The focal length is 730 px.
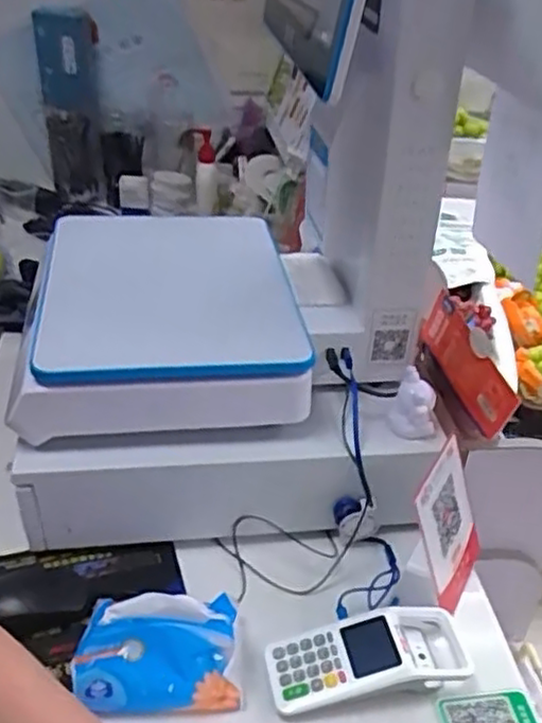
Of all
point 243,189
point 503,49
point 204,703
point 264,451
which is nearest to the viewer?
point 204,703

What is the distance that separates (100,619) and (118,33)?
910mm

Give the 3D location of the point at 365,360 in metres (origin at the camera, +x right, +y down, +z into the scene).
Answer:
(0.099, 0.003, 0.761)

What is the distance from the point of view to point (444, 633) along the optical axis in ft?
2.094

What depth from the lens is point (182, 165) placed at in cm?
130.6

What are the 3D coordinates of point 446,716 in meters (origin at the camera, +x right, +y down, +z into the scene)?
(0.148, 0.300, 0.569)

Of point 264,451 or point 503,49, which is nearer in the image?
point 503,49

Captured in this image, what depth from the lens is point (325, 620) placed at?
62.9cm

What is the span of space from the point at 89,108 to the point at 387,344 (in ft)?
2.397

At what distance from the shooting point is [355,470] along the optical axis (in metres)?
0.701

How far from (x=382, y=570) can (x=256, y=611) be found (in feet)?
0.422

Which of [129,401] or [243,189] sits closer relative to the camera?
[129,401]

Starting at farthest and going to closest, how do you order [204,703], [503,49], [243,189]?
[243,189] > [503,49] > [204,703]

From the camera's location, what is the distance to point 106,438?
67.3cm

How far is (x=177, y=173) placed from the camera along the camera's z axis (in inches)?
49.61

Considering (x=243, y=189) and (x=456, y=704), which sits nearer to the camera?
(x=456, y=704)

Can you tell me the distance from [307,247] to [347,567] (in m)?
0.416

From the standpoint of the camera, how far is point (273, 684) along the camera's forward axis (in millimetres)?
577

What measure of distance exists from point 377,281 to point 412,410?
13.5 cm

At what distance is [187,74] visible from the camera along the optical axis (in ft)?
4.080

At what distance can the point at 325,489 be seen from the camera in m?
0.710

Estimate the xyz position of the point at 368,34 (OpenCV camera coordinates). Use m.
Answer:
(0.084, -0.266, 0.657)

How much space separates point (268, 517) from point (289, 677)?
0.570 ft
